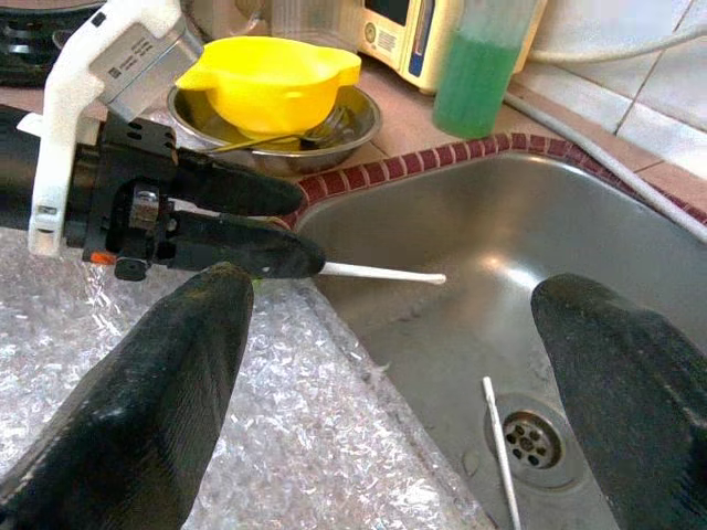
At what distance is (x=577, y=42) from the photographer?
0.466m

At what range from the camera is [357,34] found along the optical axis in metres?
0.463

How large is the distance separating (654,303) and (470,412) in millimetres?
192

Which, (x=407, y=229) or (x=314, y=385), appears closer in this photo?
(x=314, y=385)

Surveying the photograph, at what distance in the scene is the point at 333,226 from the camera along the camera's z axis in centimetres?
34.2

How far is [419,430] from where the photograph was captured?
0.169 metres

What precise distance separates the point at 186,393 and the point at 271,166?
252mm

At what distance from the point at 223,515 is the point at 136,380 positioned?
0.334 feet

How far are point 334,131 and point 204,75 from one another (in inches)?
4.18

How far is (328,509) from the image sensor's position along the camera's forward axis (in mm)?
143

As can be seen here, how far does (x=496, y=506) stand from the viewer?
32.9cm

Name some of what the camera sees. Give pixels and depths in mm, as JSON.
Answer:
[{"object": "drain", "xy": [529, 441], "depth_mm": 372}]

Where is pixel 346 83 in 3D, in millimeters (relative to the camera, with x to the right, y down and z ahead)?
(-6, -138, 345)

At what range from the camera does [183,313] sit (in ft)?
0.243

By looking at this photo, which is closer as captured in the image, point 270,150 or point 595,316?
point 595,316

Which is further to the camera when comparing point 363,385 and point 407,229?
point 407,229

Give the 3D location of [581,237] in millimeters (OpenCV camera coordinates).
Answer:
(221, -21, 427)

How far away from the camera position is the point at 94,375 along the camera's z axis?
0.204ft
